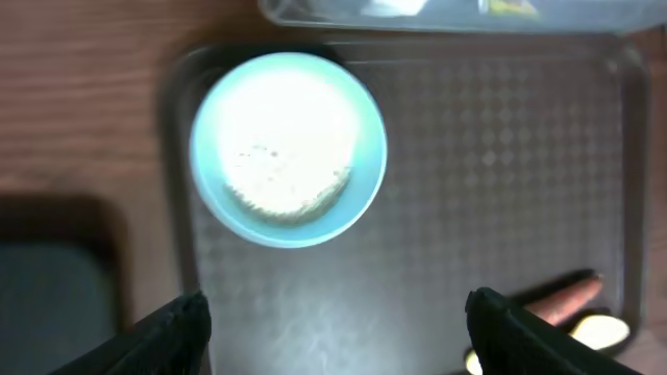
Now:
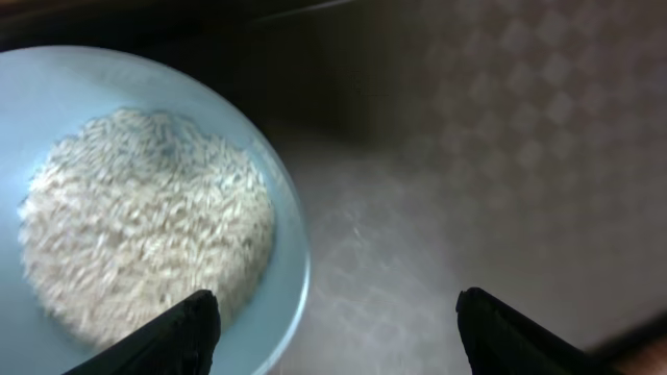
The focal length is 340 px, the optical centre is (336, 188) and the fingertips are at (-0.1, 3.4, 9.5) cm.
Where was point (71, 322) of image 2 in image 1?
[240, 194]
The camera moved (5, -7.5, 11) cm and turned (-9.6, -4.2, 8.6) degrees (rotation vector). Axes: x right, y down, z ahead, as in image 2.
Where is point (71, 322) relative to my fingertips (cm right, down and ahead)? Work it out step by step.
In image 1: (240, 194)
Lens distortion: small
Without the rotation = (240, 194) rotated by (9.6, 4.2, -8.6) degrees = (263, 150)
Disparity in x = 263 − 71 = 192 px
Pixels from centre = 263 − 336 = -73 px
Depth = (focal length × move right − pixels from centre × move ahead) / disparity = (340 × 5 − (-73) × 11) / 192 = (1700 − (-803)) / 192 = 2503 / 192 = 13.0 cm
Right of the camera ≈ -10.3 cm
Down from the camera ≈ 5.2 cm
From the fingertips = (right, down, depth) − fingertips = (-10.3, 5.2, 13.0) − (-0.1, 3.4, 9.5) = (-10.2, 1.8, 3.5) cm
Between the fingers? no
